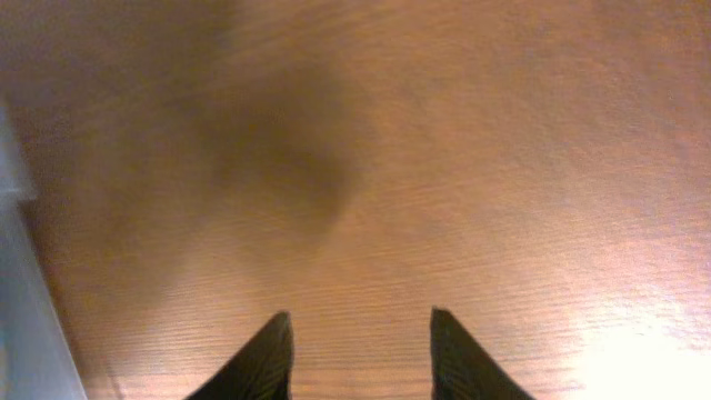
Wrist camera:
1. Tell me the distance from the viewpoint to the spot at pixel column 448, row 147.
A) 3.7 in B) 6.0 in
B
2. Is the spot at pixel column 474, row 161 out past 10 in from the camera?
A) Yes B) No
B
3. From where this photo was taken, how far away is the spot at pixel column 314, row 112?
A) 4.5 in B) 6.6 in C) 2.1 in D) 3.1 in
B
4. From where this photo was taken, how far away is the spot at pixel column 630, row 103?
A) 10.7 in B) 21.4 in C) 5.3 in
C
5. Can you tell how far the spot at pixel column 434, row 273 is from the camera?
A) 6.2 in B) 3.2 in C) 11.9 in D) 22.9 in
A
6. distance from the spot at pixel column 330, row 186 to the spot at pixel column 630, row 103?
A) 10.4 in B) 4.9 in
B
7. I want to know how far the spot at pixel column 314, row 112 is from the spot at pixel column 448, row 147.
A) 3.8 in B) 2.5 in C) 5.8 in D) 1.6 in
B
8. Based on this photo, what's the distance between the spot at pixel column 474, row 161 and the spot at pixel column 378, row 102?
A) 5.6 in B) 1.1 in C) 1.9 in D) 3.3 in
C
